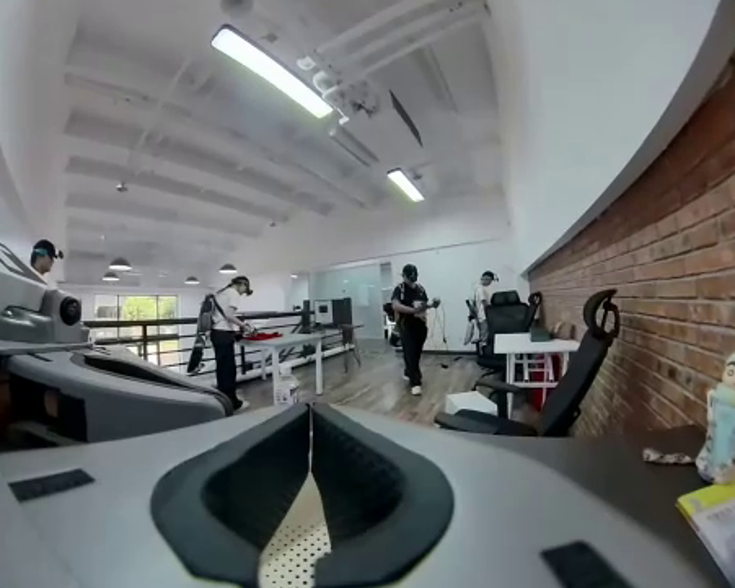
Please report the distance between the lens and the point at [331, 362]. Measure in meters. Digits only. 4.797
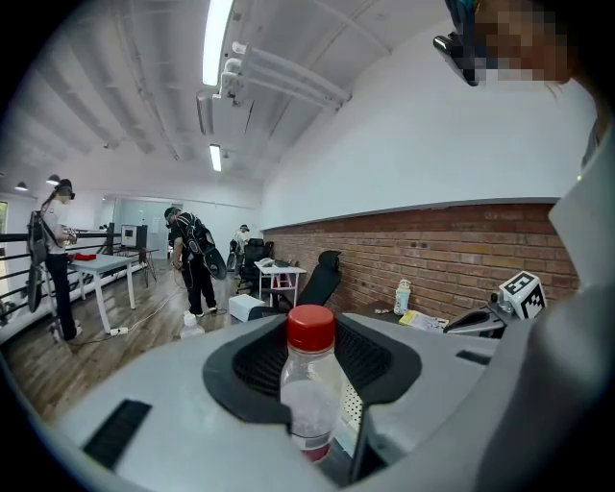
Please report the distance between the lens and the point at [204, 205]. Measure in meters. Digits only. 3.776
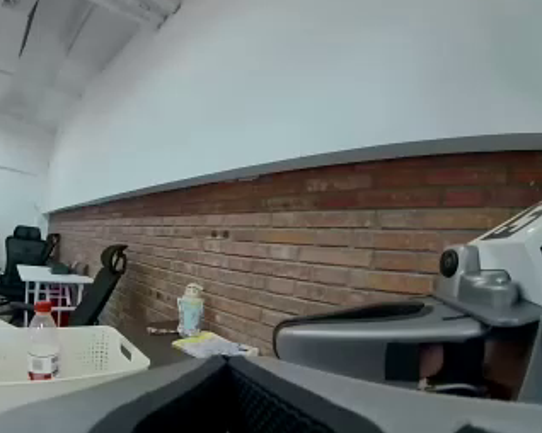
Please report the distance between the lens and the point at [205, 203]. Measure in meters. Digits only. 1.181
